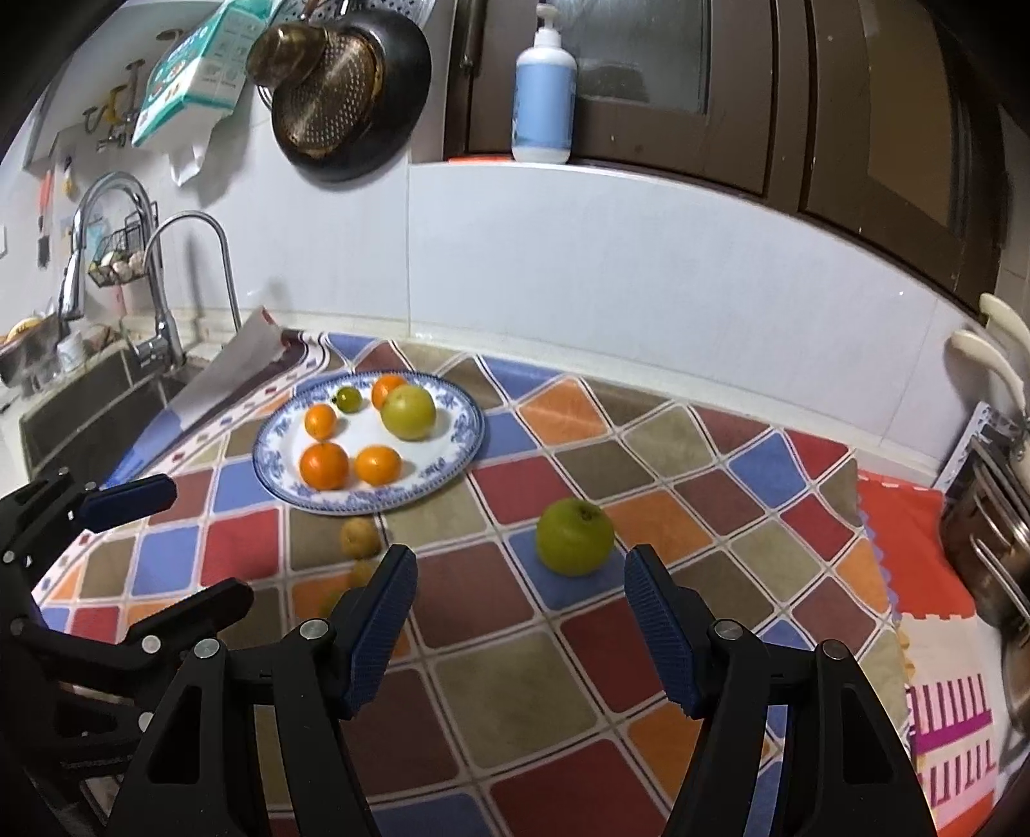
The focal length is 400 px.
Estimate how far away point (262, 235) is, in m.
0.42
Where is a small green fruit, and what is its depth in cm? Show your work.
Pixel: (573, 530)
Edges: (537, 523), (610, 553)
Apparent span = sqrt((610 - 537)**2 + (553 - 523)**2) = 79 px
Actual span ~ 4.8 cm
Depth = focal length * actual span / apparent span = 400 * 4.8 / 79 = 24.3 cm
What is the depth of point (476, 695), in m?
0.18
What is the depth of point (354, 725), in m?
0.15
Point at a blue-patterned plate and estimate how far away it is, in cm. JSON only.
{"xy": [434, 460], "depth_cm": 31.9}
